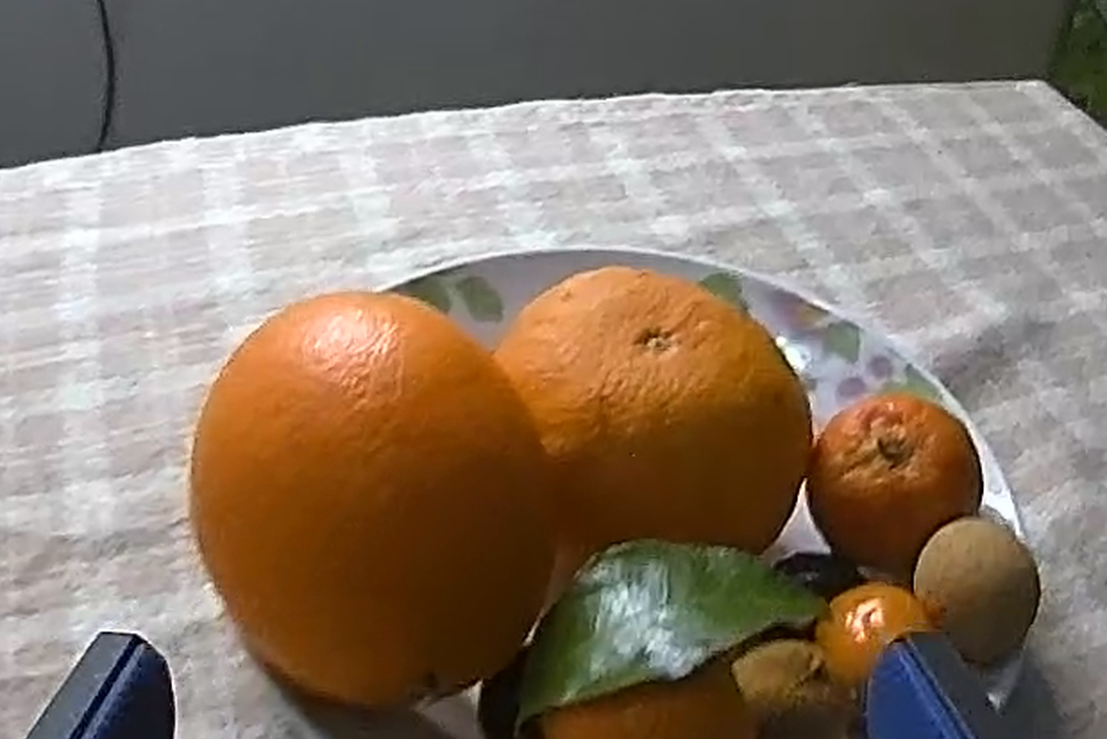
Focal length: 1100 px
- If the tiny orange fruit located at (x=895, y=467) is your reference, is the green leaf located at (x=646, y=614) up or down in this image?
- down
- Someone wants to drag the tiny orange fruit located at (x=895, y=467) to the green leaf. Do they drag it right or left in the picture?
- left
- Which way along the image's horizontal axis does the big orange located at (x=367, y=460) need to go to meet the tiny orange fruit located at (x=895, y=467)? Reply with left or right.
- right
